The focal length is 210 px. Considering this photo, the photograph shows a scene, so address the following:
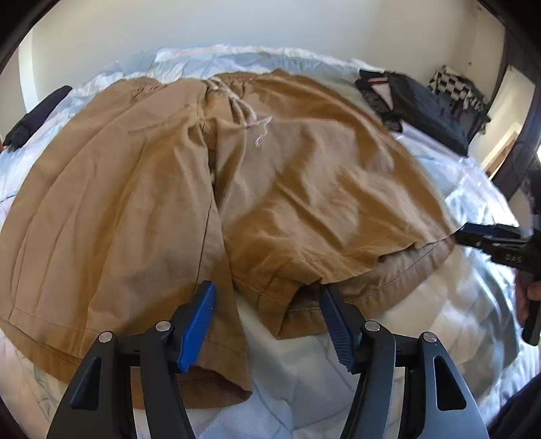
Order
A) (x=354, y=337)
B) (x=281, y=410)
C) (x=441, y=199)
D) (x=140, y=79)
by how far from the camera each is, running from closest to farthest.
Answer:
1. (x=354, y=337)
2. (x=281, y=410)
3. (x=441, y=199)
4. (x=140, y=79)

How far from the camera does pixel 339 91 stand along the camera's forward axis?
0.43 m

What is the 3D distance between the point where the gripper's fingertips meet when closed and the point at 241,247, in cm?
2.9

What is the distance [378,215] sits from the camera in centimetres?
17.4

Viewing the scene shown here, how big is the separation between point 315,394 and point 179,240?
13.0cm

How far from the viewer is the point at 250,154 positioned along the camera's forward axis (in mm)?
192

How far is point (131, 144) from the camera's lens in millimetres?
171

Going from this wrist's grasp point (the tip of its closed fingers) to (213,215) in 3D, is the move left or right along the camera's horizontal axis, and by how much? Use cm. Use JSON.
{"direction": "left", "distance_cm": 3.7}

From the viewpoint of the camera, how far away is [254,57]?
1.371ft

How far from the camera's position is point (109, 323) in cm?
8.7

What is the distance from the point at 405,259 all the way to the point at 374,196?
7.0 centimetres

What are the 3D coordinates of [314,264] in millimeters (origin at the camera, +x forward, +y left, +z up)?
(130, -29, -21)

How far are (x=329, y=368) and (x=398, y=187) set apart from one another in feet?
0.67

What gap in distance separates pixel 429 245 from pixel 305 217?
135mm

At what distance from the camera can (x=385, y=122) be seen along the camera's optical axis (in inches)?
13.67

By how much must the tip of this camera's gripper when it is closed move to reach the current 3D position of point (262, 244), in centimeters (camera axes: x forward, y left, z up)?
(0.3, 0.3, 2.6)

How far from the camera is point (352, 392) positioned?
0.321 ft

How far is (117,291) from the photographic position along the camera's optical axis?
96mm

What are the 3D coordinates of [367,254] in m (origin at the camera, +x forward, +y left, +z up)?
(0.144, -0.074, -0.017)

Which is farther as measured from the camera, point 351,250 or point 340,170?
point 340,170

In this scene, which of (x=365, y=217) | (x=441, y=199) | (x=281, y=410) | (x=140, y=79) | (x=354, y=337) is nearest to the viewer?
(x=354, y=337)

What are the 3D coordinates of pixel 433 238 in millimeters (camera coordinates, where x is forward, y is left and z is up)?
(167, -171, -8)

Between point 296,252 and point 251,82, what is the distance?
12.64 inches

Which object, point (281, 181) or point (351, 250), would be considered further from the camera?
point (281, 181)

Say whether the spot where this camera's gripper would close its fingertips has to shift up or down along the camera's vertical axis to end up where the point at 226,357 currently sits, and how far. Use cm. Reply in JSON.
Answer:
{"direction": "down", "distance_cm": 3.5}
